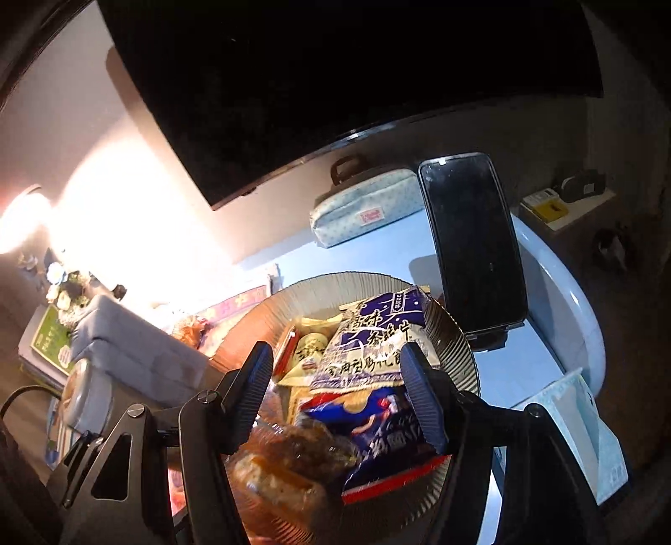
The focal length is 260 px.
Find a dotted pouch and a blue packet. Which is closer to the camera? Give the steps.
Dotted pouch: pixel (365, 206), depth ≈ 39.3 cm
Blue packet: pixel (378, 428), depth ≈ 14.4 cm
Depths: 14.4 < 39.3
Closer to the camera: blue packet
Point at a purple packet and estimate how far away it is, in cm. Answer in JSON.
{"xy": [373, 340], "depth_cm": 19.5}
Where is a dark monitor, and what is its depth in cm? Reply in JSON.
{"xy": [336, 63], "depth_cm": 23.9}
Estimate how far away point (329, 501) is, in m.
0.125
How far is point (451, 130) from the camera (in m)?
0.396
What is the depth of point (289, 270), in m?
0.442
